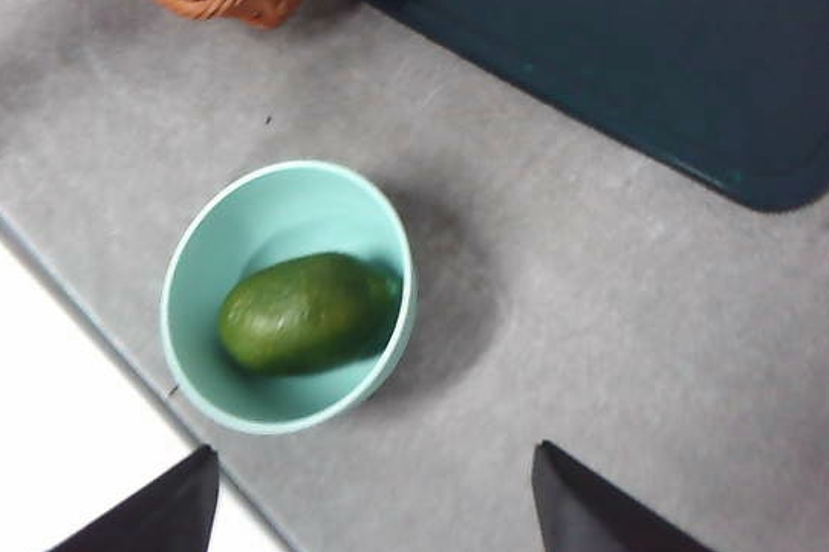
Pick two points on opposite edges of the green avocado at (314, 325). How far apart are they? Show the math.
True size: about 5.0 cm
Edges: (298, 259), (325, 368)
Size in pixels = sqrt((325 - 298)^2 + (368 - 259)^2) = 112 px
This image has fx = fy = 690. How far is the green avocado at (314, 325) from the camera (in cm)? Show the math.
Depth = focal length * true size / size in pixels = 690 * 5.0 / 112 = 30.8 cm
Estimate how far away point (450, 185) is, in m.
0.341
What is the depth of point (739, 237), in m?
0.289
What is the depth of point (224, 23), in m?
0.419
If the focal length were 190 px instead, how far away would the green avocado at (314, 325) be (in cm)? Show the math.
Depth = focal length * true size / size in pixels = 190 * 5.0 / 112 = 8.5 cm
